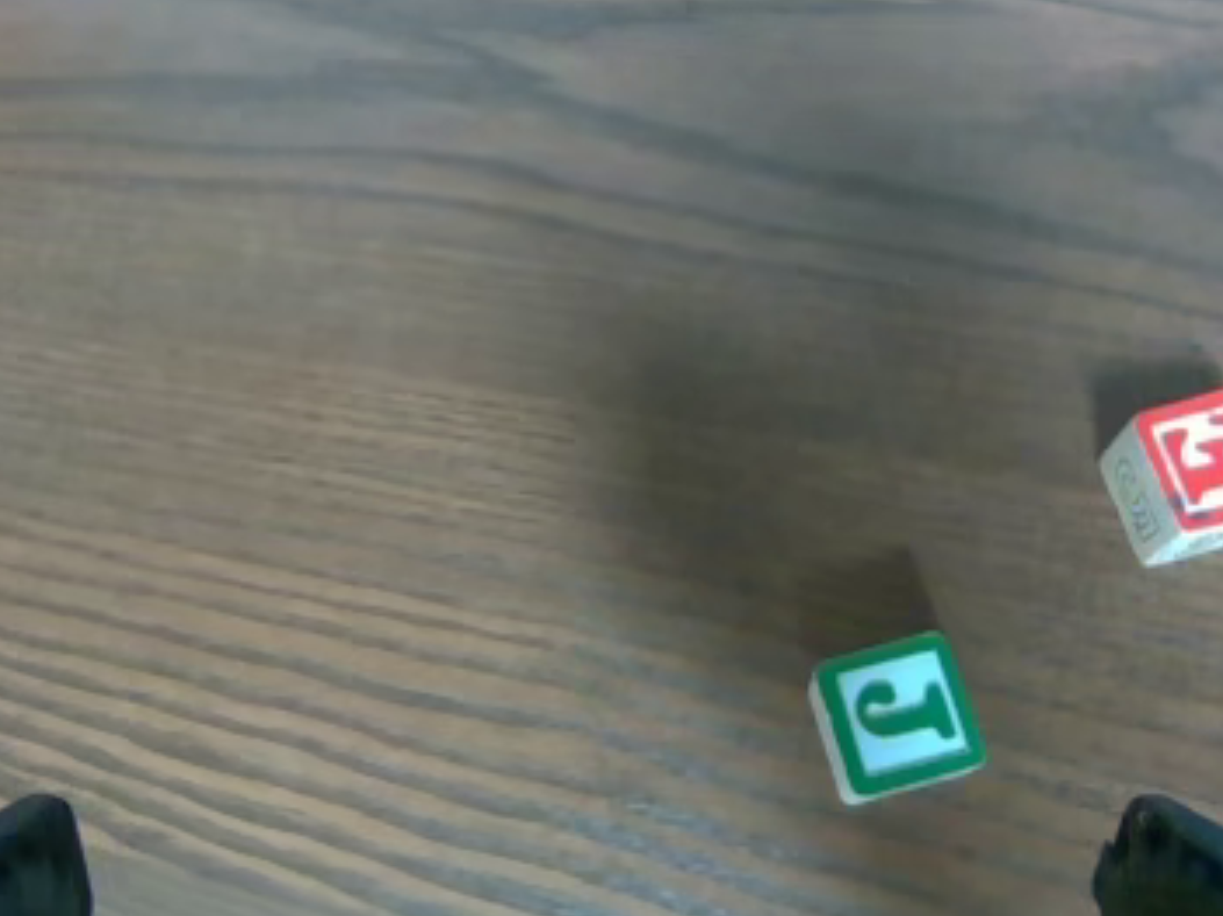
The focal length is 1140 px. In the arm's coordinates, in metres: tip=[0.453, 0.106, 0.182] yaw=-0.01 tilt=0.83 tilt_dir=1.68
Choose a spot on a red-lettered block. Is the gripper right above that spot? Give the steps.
Red-lettered block: pixel (1207, 482)
Where the gripper would land: (676, 889)
Gap right in the picture ≈ 0.122 m
Gap up in the picture ≈ 0.086 m
Picture right, in the arm's axes = (cos(yaw), sin(yaw)) = (cos(-0.01), sin(-0.01)) = (1.000, -0.010)
Picture up, in the arm's axes = (-sin(yaw), cos(yaw)) = (0.010, 1.000)
Move = gap right * picture right + gap up * picture up = 0.122 * (1.000, -0.010) + 0.086 * (0.010, 1.000) = (0.123, 0.085) m
New position = tip + move = (0.453, 0.106) + (0.123, 0.085) = (0.576, 0.191) m
Distance to move = sqrt(0.123^2 + 0.085^2) = 0.150 m
Lined up (within 0.02 m)? 0.150 >= 0.02, so no
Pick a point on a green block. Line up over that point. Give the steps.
Green block: pixel (890, 694)
Where the gripper would land: (676, 889)
Gap right in the picture ≈ 0.049 m
Gap up in the picture ≈ 0.040 m
Picture right, in the arm's axes = (cos(yaw), sin(yaw)) = (cos(-0.01), sin(-0.01)) = (1.000, -0.010)
Picture up, in the arm's axes = (-sin(yaw), cos(yaw)) = (0.010, 1.000)
Move = gap right * picture right + gap up * picture up = 0.049 * (1.000, -0.010) + 0.040 * (0.010, 1.000) = (0.049, 0.040) m
New position = tip + move = (0.453, 0.106) + (0.049, 0.040) = (0.502, 0.146) m
Distance to move = sqrt(0.049^2 + 0.040^2) = 0.063 m
Lined up to begin with (within 0.02 m)? 0.063 >= 0.02, so no
